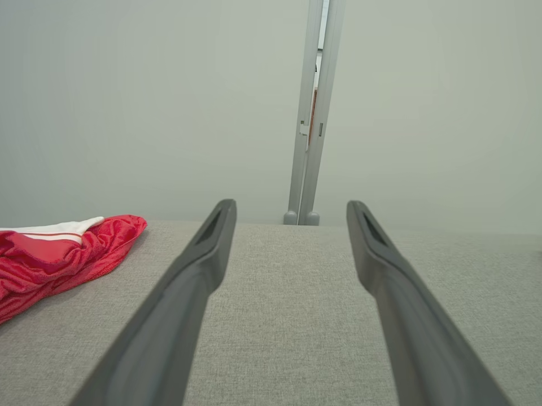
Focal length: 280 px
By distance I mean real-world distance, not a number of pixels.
**Question:** For the log: distance between the spot at x=413, y=69 and the spot at x=393, y=146?
**Answer:** Best guess: 202 mm.

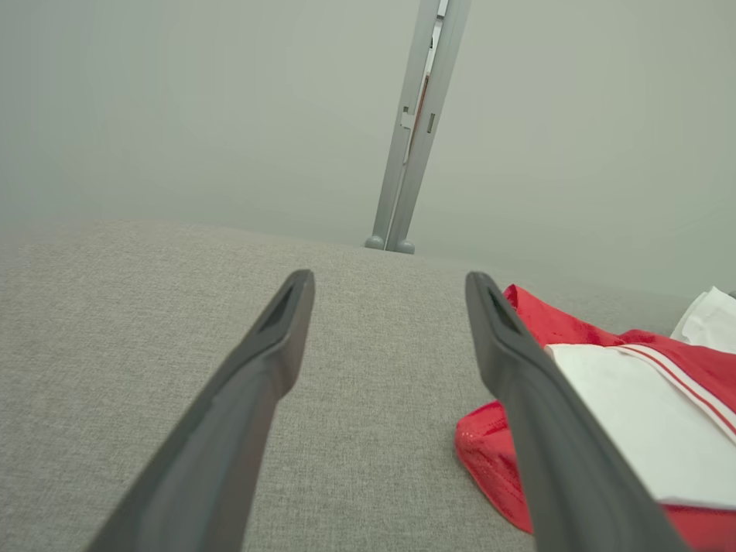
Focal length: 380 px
**Question:** For the log: distance between the spot at x=645, y=49 and the spot at x=380, y=451?
**Answer:** Best guess: 829 mm.

